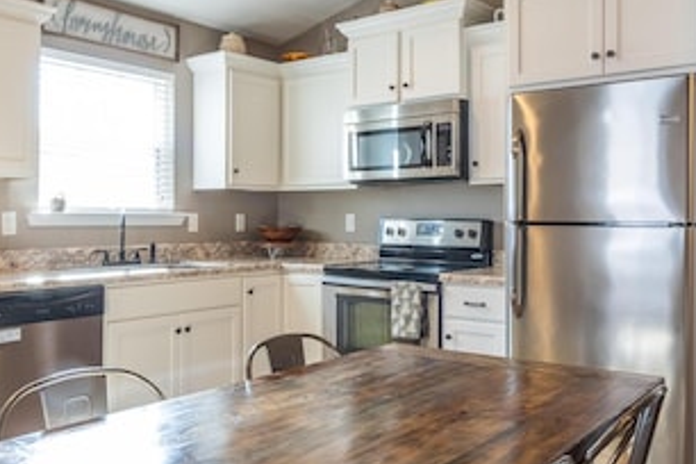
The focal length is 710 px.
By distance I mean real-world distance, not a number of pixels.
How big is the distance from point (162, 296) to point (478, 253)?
5.73 feet

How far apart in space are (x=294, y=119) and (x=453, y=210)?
119 cm

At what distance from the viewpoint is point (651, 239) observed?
274 cm

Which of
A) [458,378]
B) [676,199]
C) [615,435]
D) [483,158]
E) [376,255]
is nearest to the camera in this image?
[615,435]

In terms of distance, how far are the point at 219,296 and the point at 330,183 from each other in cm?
112

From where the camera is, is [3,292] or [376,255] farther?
[376,255]

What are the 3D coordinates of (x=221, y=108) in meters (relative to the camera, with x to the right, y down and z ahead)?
(-0.77, -0.74, 4.28)

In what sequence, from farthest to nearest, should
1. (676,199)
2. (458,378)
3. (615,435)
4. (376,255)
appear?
1. (376,255)
2. (676,199)
3. (458,378)
4. (615,435)

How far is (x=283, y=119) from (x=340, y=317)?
4.88 ft

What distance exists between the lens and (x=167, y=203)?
4.27 meters

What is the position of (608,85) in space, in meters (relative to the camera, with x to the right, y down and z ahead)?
(1.01, -0.57, 2.86)

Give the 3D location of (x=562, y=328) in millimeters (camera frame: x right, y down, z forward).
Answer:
(870, 398, 2932)

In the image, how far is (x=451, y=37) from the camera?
3784 mm

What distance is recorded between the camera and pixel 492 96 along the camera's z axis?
374 cm

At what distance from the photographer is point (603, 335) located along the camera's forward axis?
2840mm

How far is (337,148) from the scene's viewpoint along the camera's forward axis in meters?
4.38

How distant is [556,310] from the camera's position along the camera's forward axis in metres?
2.95

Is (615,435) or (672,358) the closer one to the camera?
(615,435)

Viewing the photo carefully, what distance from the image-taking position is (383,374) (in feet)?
6.14

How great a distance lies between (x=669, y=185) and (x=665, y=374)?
2.30 ft

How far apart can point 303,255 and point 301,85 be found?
1.12 meters

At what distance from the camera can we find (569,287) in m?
2.92

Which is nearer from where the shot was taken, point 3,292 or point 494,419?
point 494,419
